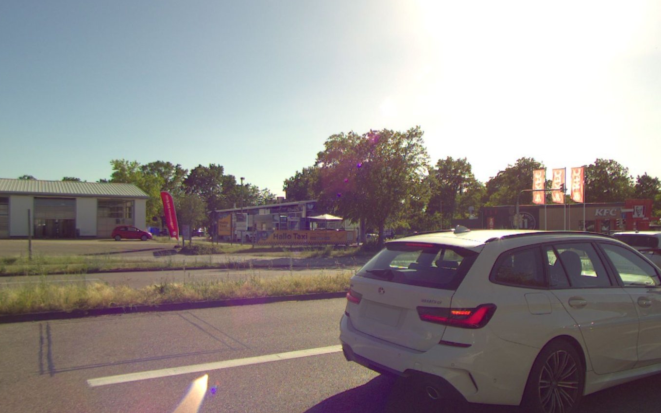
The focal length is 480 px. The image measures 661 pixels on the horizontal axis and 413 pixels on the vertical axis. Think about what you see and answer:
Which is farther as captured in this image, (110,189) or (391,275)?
(110,189)

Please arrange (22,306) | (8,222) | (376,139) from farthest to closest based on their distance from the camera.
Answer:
(8,222) → (376,139) → (22,306)

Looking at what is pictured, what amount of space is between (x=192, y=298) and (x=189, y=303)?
102 mm

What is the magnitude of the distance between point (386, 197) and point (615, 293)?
27.7 m

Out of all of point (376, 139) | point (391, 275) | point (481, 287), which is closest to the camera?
point (481, 287)

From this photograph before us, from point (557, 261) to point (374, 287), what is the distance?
1517mm

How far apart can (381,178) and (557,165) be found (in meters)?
31.9

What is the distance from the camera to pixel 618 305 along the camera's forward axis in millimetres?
4130

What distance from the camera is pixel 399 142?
34.4m

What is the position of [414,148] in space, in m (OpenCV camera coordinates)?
(5.91, -3.88, 34.11)

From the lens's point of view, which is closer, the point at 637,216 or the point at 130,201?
the point at 130,201

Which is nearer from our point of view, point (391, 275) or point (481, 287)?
point (481, 287)

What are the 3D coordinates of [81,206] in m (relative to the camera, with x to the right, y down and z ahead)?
(-27.01, -0.05, 51.06)

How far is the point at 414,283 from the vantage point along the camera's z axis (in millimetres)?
3583

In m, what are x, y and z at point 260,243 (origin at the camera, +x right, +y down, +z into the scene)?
(-4.90, 2.50, 33.36)

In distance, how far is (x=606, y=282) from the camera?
434cm

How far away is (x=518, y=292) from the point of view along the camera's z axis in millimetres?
3584

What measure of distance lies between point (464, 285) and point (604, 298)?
1.49 m

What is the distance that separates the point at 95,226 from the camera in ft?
170

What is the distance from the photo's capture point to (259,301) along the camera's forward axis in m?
8.81

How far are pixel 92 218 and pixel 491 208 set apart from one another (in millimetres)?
58699

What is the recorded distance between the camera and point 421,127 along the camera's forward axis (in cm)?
3359

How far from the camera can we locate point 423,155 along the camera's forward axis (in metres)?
34.1
